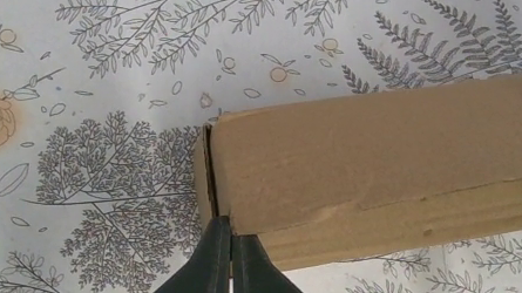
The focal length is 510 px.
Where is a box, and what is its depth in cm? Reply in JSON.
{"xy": [370, 175], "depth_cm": 14.3}
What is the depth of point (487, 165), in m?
0.144
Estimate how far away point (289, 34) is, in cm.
26.9
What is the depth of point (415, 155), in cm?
14.8
